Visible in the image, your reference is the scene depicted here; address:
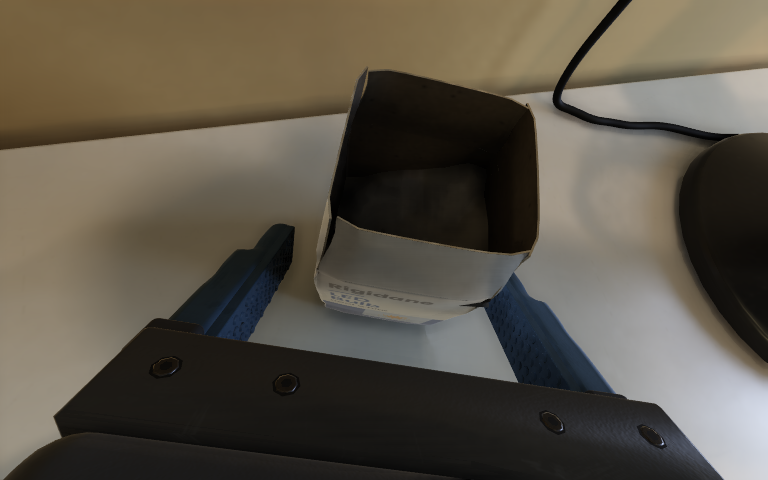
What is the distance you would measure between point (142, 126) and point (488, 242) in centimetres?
23.7

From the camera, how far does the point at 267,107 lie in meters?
0.221

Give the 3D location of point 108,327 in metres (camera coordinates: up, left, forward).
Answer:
(-0.045, 0.143, 0.160)

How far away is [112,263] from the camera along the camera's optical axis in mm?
171

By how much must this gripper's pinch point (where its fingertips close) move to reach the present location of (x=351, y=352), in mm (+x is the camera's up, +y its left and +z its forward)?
(-52, 22, 20)

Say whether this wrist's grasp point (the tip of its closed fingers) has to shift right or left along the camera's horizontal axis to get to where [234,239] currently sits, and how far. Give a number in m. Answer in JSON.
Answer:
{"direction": "left", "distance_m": 0.092}

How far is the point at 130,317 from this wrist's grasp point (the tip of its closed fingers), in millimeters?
141

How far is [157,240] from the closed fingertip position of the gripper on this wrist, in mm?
137

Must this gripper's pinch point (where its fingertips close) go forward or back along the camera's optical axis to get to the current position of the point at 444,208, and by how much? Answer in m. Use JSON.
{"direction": "back", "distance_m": 0.028}

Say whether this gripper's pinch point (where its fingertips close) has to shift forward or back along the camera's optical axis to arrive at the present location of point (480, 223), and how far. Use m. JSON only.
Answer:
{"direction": "back", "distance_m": 0.035}

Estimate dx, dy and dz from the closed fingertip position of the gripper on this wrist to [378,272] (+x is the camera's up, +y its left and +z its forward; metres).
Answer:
(0.002, 0.005, -0.068)

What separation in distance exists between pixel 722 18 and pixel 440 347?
1.143 feet

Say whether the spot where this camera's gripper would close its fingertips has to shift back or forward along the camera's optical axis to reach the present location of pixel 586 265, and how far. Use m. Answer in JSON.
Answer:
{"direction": "forward", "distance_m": 0.057}

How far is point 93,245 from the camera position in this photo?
172 mm

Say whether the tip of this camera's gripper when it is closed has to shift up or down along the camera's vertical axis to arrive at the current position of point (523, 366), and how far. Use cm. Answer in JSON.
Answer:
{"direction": "down", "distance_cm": 3.4}

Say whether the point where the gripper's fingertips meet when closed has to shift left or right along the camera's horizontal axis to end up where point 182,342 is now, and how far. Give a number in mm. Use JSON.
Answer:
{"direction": "left", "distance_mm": 42}

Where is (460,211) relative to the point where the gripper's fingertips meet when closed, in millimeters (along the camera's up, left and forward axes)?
(22, -27, -29)

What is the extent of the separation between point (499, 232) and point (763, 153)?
11.59 inches

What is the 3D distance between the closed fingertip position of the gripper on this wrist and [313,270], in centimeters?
5.6

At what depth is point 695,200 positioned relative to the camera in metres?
0.224
